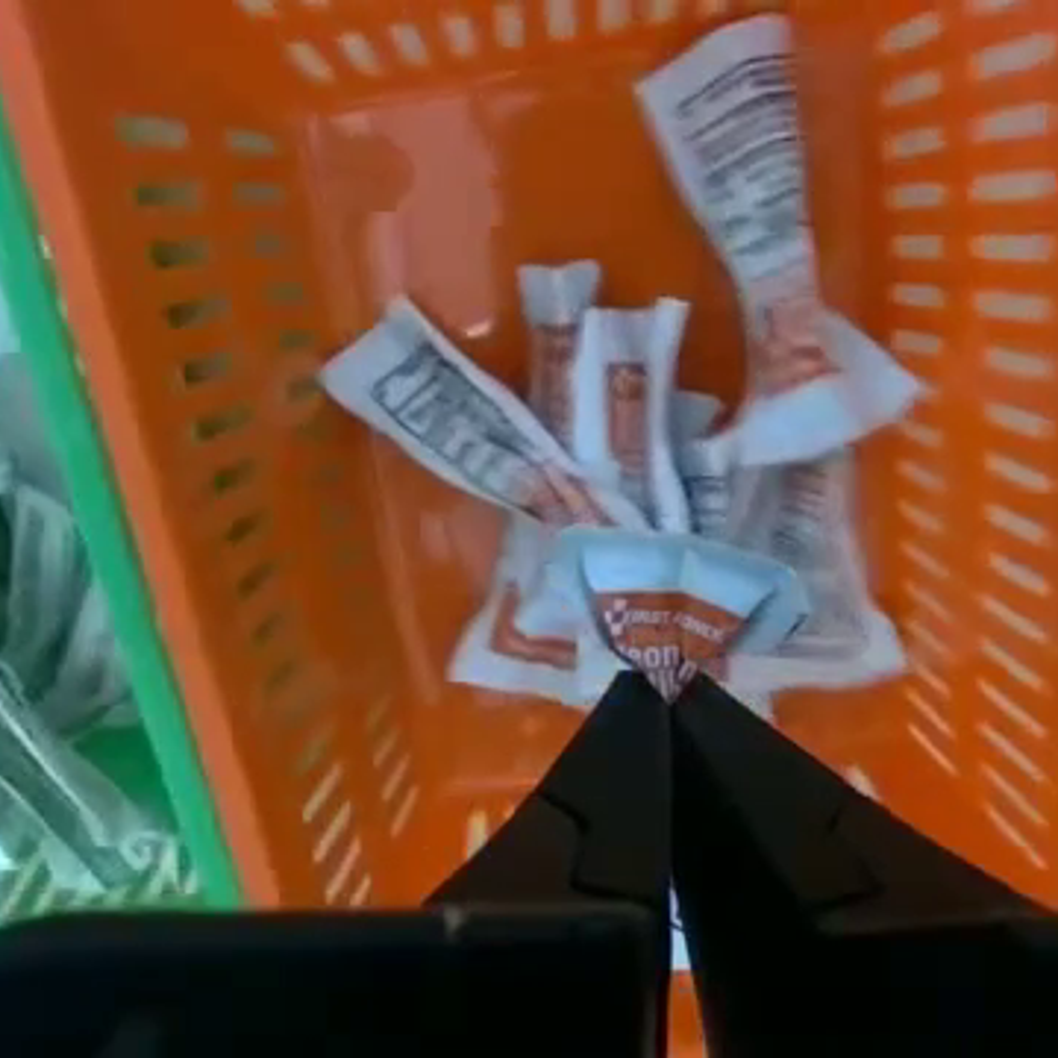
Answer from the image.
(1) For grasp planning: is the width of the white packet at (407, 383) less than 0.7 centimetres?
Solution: no
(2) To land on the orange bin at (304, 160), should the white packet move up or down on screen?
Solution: up
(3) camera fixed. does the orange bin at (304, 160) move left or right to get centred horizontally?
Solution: right
